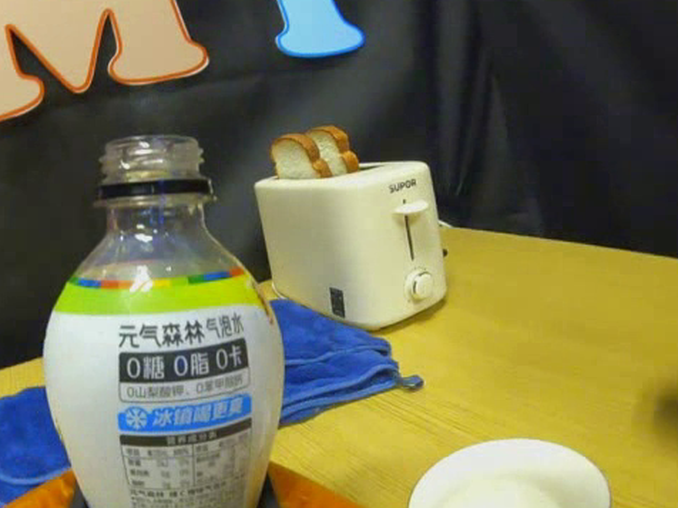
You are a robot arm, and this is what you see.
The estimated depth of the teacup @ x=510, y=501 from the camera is 15.6 centimeters.
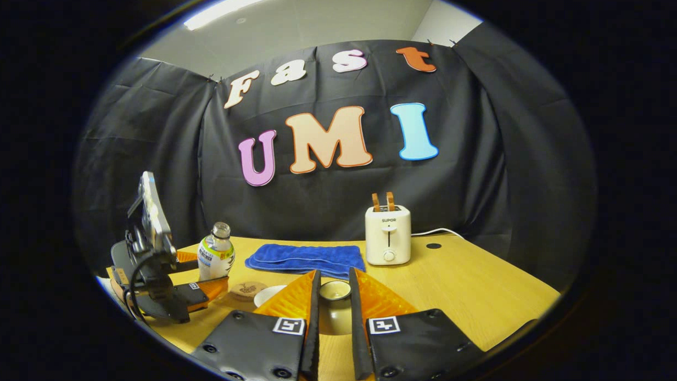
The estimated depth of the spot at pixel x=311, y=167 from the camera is 83.4 centimeters.
